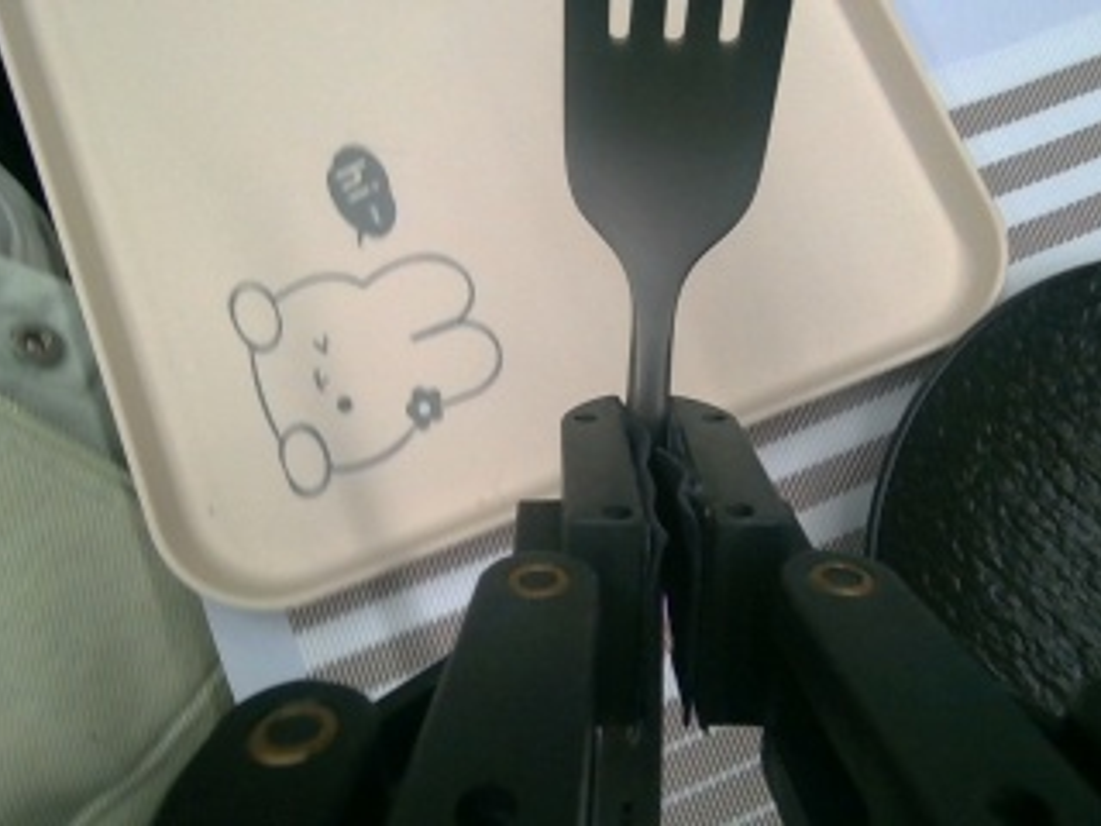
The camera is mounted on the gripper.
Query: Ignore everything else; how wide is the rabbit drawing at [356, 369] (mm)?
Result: 68 mm.
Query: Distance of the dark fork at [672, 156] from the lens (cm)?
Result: 9.4 cm.
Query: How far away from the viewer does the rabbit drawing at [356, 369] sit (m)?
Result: 0.225 m.
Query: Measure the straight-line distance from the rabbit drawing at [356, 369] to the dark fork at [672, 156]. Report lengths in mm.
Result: 154 mm.
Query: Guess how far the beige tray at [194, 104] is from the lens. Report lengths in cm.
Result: 23.8 cm.
